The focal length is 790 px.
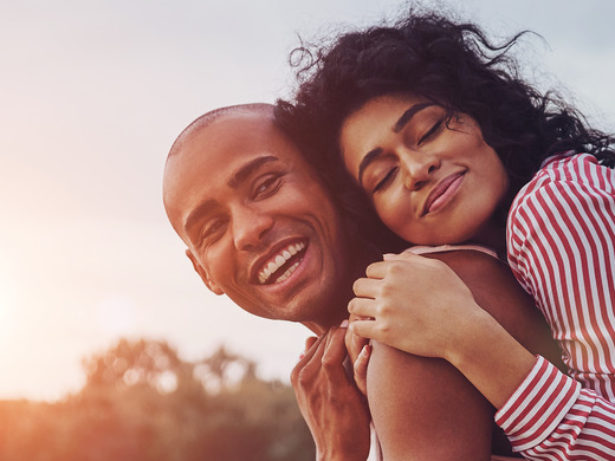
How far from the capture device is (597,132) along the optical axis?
2.74 m

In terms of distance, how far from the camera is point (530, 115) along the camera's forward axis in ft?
8.52

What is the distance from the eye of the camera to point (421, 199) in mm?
2222

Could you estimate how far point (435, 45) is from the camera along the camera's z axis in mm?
2568

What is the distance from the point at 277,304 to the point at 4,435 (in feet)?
28.0

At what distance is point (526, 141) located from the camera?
240 centimetres

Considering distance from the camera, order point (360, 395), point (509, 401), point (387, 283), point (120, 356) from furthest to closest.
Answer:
point (120, 356), point (360, 395), point (387, 283), point (509, 401)

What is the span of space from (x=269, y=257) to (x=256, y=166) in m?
0.32

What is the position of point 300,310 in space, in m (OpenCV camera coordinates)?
(-0.02, 0.28, 2.77)

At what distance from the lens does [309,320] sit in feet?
9.45

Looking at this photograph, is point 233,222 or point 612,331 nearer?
point 612,331

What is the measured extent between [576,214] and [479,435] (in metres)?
0.55

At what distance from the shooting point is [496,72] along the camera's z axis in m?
2.66

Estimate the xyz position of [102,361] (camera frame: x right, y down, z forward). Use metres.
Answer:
(-3.58, 2.29, 14.07)

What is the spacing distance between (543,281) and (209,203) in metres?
1.37

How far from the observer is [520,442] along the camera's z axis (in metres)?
1.74

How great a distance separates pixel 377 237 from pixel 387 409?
0.99 m

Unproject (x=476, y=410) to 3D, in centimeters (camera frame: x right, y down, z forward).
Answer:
(38, 41, 177)

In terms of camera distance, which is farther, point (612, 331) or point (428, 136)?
point (428, 136)

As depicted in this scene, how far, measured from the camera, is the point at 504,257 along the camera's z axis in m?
2.18

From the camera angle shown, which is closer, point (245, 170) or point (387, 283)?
point (387, 283)

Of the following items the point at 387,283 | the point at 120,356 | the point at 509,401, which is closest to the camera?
the point at 509,401

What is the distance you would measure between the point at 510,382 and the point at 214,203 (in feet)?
4.61
